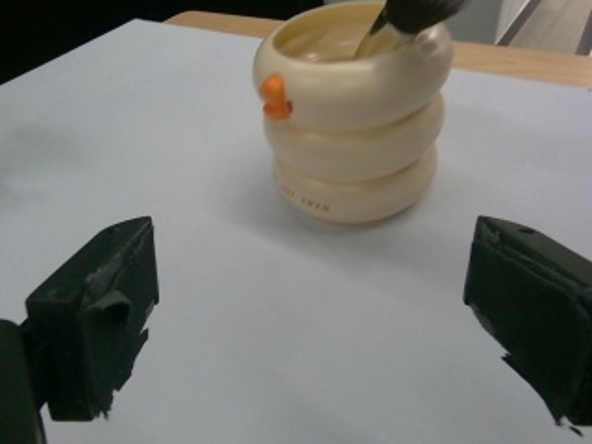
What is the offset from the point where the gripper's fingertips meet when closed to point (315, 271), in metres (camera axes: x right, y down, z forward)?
(0.008, 0.019, 0.113)

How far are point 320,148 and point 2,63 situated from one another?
1.086 metres

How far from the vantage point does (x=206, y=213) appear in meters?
0.271

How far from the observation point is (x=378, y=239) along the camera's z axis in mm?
235

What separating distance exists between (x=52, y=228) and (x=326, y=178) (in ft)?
0.690

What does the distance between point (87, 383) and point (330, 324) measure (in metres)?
0.147

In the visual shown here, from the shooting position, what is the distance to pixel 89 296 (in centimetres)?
6.6

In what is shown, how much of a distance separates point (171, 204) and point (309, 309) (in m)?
0.137

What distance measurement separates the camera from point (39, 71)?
50.0cm

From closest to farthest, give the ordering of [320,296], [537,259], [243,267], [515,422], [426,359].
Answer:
1. [537,259]
2. [515,422]
3. [426,359]
4. [320,296]
5. [243,267]

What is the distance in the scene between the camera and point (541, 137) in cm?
27.7

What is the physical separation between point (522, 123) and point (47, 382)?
12.51 inches

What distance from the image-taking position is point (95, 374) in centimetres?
6.6

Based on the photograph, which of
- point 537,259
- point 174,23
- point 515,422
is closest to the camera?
point 537,259

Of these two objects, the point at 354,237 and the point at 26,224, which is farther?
the point at 26,224

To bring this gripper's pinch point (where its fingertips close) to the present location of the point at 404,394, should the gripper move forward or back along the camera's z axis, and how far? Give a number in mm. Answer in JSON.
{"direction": "forward", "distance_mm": 61}

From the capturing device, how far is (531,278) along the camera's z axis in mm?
77

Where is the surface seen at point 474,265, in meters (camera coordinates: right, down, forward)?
(0.040, 0.010, 0.092)

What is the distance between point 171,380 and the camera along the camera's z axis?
191mm

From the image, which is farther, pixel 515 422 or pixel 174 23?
pixel 174 23

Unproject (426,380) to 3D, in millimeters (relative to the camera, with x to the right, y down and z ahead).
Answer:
(56, 69, 177)

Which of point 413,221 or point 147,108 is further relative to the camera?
point 147,108

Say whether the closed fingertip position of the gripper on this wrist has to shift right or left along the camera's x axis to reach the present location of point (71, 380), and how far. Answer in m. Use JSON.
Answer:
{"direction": "left", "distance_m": 0.040}

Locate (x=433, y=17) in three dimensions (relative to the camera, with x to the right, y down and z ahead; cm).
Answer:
(5.7, -8.5, 17.0)

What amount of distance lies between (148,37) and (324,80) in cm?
44.9

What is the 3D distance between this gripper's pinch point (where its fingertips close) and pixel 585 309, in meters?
0.064

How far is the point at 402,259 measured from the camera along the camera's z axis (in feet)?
0.730
